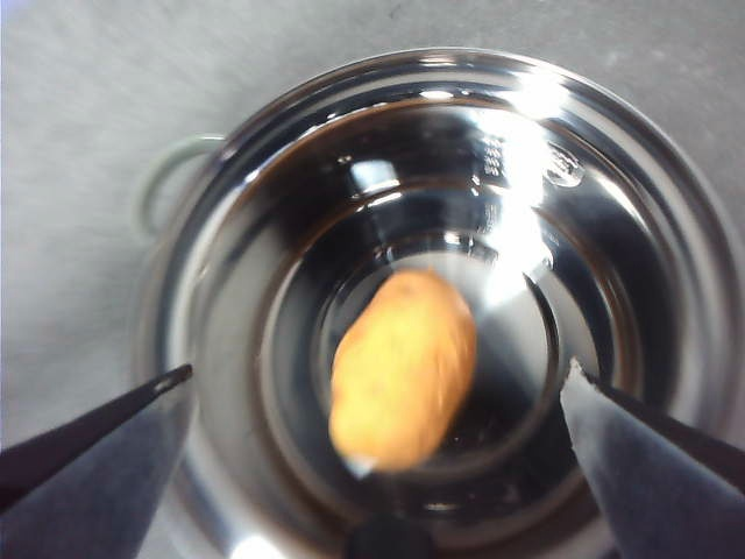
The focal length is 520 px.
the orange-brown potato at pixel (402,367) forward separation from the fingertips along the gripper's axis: 8.0cm.
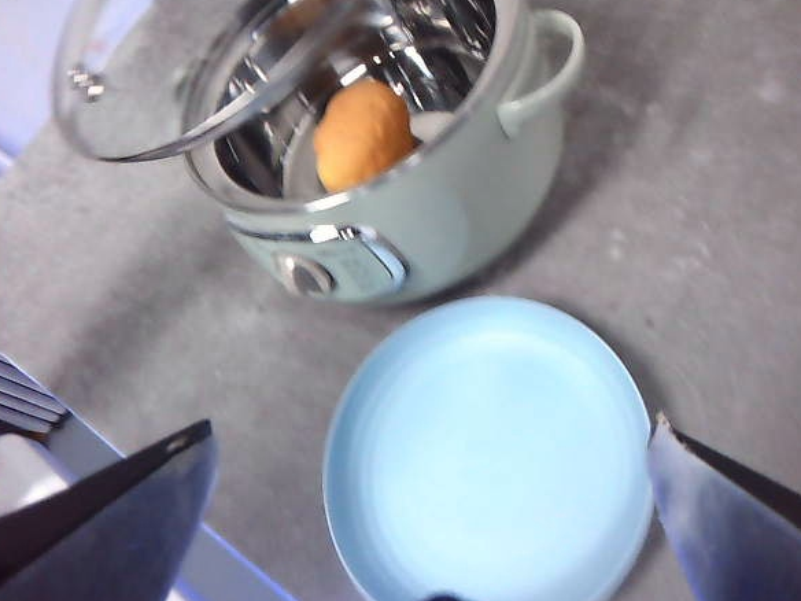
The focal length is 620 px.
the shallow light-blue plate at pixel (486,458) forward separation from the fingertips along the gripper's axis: 20.7cm.
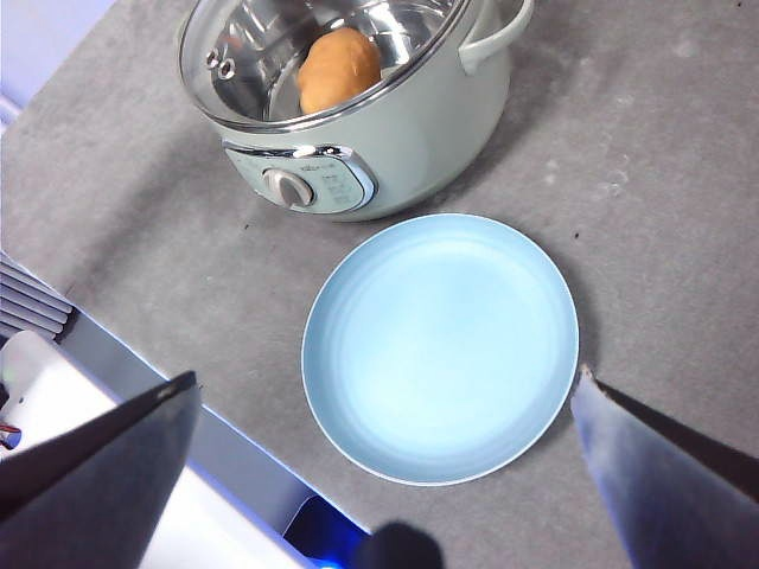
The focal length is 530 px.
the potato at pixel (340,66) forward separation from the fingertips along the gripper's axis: 32.2cm.
